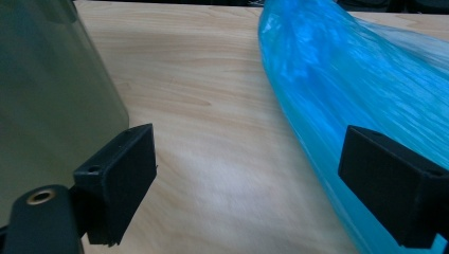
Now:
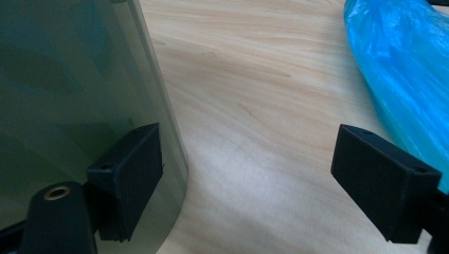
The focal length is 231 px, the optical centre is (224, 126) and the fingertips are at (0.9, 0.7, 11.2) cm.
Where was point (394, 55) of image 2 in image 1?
[311, 74]
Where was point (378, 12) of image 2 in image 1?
[291, 25]
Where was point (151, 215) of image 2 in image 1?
out of view
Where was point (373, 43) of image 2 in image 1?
[288, 63]
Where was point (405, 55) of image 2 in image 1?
[320, 74]
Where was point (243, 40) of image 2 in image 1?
[162, 65]
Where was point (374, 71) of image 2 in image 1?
[289, 96]
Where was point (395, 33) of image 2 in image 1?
[310, 48]
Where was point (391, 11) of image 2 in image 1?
[303, 24]
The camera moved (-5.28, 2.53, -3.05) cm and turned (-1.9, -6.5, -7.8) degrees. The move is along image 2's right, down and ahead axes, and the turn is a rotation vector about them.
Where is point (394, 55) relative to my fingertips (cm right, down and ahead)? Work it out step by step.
Match in image 1: (311, 74)
Lens distortion: small
Without the rotation = (311, 74) rotated by (1.9, 6.5, 7.8) degrees = (350, 78)
Disparity in x = 350 - 394 = -44 px
Pixels from centre = 350 - 224 = 126 px
Depth = (focal length * move right - pixels from centre * move ahead) / disparity = (231 * (-5.28) - 126 * (-3.05)) / (-44) = (-1219.68 - (-384.3)) / (-44) = -835.38 / (-44) = 19.0 cm
Right of the camera ≈ 14.2 cm
Down from the camera ≈ -5.9 cm
From the fingertips = (right, down, depth) - fingertips = (14.2, -5.9, 19.0) - (0.9, 0.7, 11.2) = (13.3, -6.6, 7.8) cm
Between the fingers? no
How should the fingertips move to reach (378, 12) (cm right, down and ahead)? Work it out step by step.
Match in image 1: (291, 25)
Lens distortion: small
Without the rotation = (291, 25) rotated by (1.9, 6.5, 7.8) degrees = (336, 24)
Disparity in x = 336 - 378 = -42 px
Pixels from centre = 336 - 224 = 112 px
Depth = (focal length * move right - pixels from centre * move ahead) / disparity = (231 * (-5.28) - 112 * (-3.05)) / (-42) = (-1219.68 - (-341.6)) / (-42) = -878.08 / (-42) = 20.9 cm
Right of the camera ≈ 14.1 cm
Down from the camera ≈ -10.5 cm
From the fingertips = (right, down, depth) - fingertips = (14.1, -10.5, 20.9) - (0.9, 0.7, 11.2) = (13.2, -11.2, 9.7) cm
Between the fingers? no
